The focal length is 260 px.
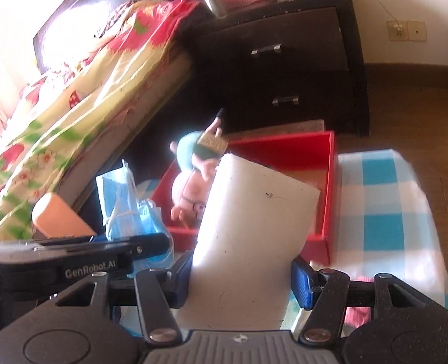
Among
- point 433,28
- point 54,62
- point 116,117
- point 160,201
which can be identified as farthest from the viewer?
point 54,62

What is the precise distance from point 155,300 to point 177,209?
1.067 feet

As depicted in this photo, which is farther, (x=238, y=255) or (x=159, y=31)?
(x=159, y=31)

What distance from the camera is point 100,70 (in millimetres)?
756

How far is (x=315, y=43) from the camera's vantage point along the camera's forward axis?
63.3cm

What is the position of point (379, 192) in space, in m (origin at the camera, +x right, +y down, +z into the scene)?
(0.226, 0.013, 0.335)

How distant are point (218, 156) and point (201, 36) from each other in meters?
0.567

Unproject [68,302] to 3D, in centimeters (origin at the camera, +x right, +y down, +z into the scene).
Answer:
(-5.1, 3.8, 6.8)

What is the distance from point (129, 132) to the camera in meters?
0.655

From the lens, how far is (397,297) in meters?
0.067

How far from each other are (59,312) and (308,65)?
80.3 cm

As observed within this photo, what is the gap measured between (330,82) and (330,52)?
104 millimetres

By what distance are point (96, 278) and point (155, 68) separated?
0.742 meters

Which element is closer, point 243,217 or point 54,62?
point 243,217

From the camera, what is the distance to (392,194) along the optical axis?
0.323 metres

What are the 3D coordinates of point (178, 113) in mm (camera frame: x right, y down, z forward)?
(-145, -217, 808)

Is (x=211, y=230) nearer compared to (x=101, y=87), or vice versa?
(x=211, y=230)

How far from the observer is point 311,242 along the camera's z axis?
26.7 cm

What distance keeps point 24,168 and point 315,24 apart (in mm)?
804

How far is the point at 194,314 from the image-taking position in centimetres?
10.7

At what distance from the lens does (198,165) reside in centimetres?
39.2

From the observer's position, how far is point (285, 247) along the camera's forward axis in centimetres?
11.3

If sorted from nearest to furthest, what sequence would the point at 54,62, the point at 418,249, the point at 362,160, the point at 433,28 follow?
the point at 418,249 → the point at 362,160 → the point at 433,28 → the point at 54,62
